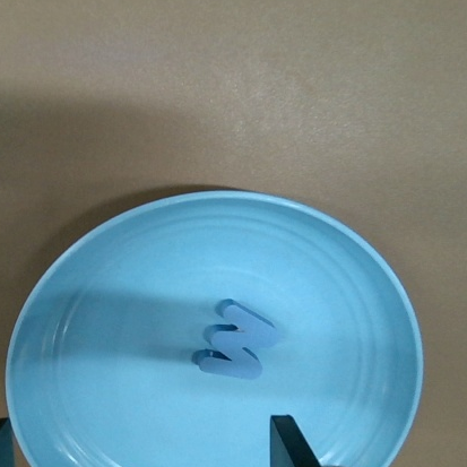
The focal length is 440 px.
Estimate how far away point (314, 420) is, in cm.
23.2
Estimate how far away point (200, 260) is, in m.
0.206
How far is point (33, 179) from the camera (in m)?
0.198
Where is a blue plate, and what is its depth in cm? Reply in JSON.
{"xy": [91, 432], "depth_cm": 23.1}
